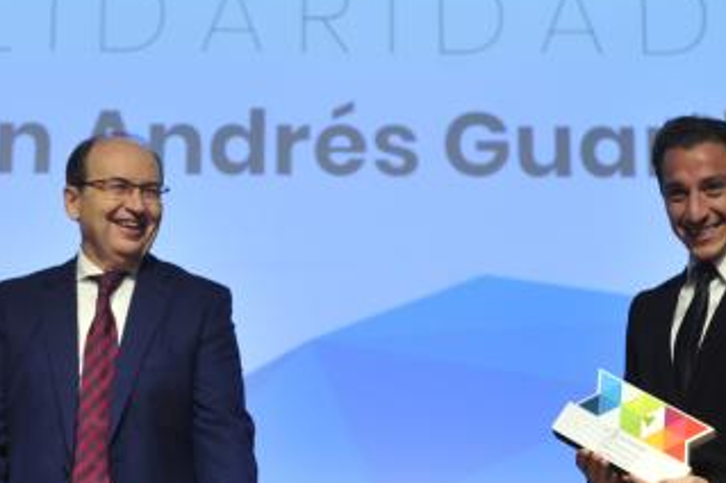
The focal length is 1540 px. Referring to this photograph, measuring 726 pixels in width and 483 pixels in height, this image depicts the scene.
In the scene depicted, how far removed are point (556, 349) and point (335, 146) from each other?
66 cm

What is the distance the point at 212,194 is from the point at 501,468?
87 cm

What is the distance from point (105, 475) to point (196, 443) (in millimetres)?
158

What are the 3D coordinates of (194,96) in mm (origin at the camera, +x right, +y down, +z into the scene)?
(-379, -326, 3468)

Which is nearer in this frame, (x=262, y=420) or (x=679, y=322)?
(x=679, y=322)

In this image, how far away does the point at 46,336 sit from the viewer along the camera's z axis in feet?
7.64

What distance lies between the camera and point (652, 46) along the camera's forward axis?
3.56 meters

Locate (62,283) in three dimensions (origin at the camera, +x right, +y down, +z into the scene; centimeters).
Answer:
(-47, 7, 240)

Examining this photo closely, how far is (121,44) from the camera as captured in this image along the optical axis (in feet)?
11.4

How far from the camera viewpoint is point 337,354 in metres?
3.34

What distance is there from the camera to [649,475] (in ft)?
7.72

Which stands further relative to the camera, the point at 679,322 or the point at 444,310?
the point at 444,310

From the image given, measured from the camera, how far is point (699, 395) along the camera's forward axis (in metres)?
2.51

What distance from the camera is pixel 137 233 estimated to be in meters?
2.39

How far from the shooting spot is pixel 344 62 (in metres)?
3.51

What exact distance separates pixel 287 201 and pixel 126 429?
1231 mm

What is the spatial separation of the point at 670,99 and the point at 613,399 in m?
1.28

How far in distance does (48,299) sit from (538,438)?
1332 mm

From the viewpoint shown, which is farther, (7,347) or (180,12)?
(180,12)

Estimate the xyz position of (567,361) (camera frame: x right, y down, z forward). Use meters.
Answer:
(0.44, 0.26, 3.38)

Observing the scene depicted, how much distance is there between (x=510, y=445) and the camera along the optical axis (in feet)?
10.9
